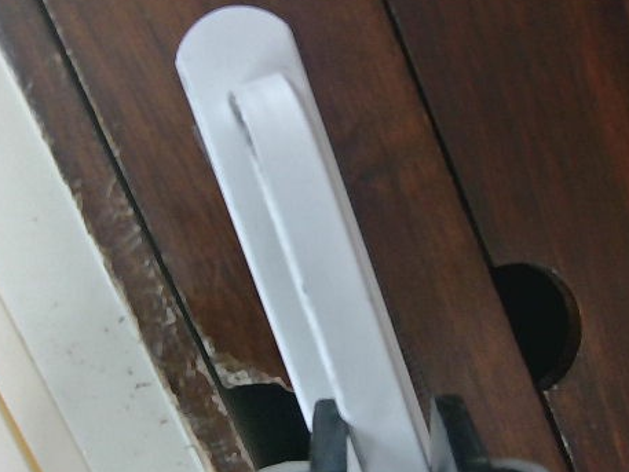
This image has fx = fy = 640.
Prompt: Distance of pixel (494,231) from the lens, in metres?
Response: 0.177 m

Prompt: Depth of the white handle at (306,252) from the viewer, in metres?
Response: 0.145 m

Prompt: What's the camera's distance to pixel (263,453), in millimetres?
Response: 172 mm

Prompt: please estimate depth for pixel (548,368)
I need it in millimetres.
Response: 180 mm

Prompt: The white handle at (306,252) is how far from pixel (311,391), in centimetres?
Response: 3.6 cm

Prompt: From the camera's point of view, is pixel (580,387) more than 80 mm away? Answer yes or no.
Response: yes

